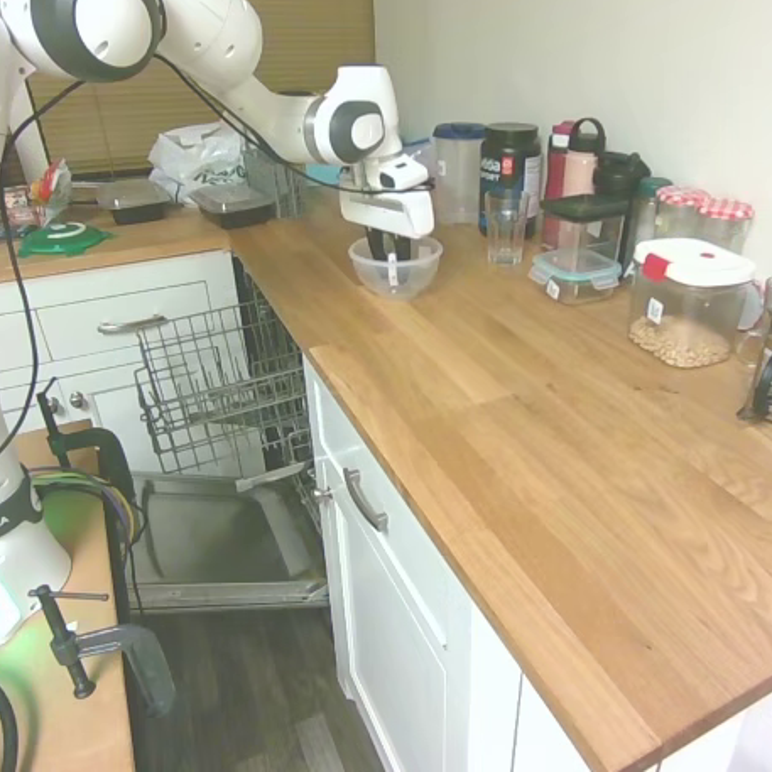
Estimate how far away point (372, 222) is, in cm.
109.9
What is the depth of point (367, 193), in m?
1.053
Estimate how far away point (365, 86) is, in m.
0.945
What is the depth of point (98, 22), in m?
0.555
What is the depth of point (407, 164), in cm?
102.1
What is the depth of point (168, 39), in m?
0.686
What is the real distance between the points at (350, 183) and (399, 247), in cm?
13.6
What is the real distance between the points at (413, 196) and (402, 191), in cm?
1.7
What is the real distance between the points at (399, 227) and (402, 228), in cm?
0.8
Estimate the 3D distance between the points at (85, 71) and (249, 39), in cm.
21.1
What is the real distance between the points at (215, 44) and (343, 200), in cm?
43.4
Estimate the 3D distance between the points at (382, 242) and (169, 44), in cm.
50.2
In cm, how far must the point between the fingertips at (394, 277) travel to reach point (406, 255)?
6.4
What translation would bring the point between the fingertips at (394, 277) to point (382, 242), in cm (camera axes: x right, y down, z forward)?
-2.0, -6.0, -1.2
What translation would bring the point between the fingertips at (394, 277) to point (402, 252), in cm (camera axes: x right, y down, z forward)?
1.8, -3.4, -6.2
